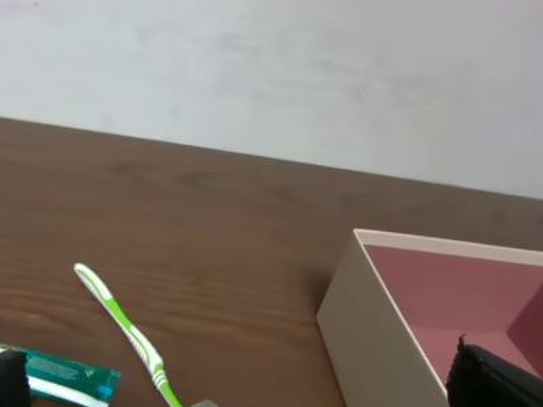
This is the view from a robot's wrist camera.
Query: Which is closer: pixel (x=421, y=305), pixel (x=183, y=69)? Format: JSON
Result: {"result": "pixel (x=421, y=305)"}
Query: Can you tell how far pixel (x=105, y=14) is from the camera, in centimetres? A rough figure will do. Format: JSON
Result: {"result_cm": 51}
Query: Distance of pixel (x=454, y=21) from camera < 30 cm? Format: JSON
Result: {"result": false}
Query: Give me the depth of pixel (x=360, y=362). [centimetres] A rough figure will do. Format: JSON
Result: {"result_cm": 29}
